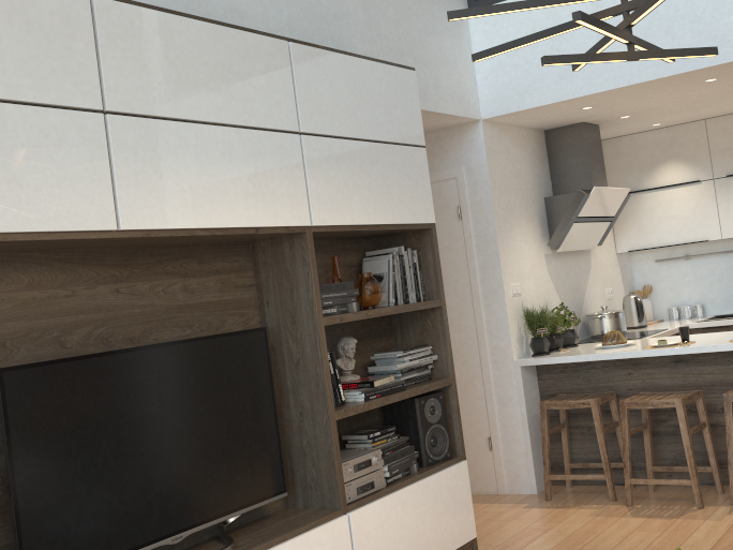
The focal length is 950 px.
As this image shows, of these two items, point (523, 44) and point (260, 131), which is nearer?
point (523, 44)

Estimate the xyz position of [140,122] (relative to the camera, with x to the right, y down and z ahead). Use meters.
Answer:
(-0.76, -0.52, 3.25)

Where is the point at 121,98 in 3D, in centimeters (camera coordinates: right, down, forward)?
(-81, -59, 320)

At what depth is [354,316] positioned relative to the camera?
163 inches

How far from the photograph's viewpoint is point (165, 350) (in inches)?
137

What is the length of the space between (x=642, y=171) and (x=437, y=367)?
358 centimetres

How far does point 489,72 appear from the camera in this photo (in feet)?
19.6

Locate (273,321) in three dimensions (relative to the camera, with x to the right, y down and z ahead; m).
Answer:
(-0.39, 0.19, 4.07)

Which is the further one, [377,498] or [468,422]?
[468,422]

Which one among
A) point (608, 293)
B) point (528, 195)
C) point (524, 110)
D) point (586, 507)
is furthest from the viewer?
point (608, 293)

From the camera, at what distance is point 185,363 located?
356 centimetres

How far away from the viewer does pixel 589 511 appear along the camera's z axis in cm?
535

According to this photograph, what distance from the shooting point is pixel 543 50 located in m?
5.76

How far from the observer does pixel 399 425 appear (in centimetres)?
465

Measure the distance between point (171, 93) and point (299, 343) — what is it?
3.87ft

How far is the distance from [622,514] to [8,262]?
356 cm

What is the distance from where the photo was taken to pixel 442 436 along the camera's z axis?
15.3ft

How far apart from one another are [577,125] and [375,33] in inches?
83.5

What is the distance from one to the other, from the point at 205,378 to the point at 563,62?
178 cm

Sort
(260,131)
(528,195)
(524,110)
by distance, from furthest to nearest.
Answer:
1. (528,195)
2. (524,110)
3. (260,131)

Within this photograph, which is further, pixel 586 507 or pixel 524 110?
pixel 524 110

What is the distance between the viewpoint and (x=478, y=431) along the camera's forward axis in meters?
6.18

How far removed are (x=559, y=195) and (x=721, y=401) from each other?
1866 mm
